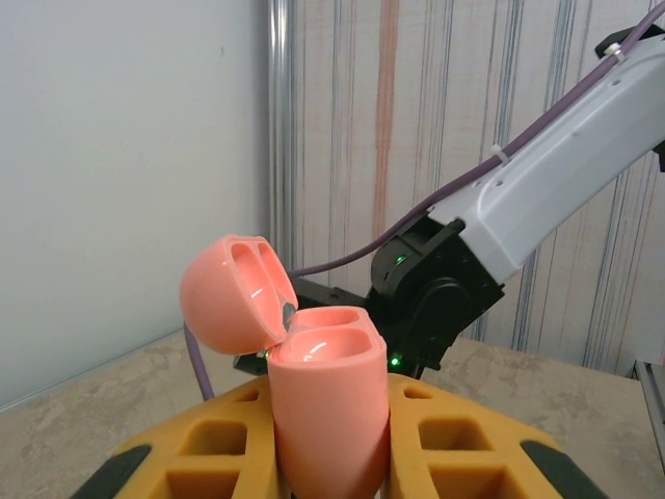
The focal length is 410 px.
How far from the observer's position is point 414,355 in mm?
254

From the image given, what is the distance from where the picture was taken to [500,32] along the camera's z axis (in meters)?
0.683

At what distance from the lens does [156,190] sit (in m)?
0.754

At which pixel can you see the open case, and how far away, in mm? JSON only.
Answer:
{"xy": [323, 395], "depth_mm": 62}

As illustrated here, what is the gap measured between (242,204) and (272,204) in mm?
71

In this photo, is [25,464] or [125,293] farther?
[125,293]

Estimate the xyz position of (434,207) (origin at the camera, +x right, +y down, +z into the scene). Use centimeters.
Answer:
(8.0, -3.0, 30.4)

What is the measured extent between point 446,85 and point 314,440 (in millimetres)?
787

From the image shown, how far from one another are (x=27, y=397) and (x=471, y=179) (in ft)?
2.073

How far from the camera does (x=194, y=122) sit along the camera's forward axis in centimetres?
80.3

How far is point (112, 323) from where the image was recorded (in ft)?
2.377

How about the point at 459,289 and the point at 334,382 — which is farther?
the point at 459,289

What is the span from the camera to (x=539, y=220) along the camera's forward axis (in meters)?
0.261

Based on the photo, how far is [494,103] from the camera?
70.8 centimetres

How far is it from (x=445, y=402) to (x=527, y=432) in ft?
0.048

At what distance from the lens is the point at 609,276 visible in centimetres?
66.1

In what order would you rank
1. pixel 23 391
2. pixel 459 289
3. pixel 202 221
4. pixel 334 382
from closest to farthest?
pixel 334 382
pixel 459 289
pixel 23 391
pixel 202 221

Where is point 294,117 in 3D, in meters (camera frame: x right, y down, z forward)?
(-0.077, -0.293, 0.920)
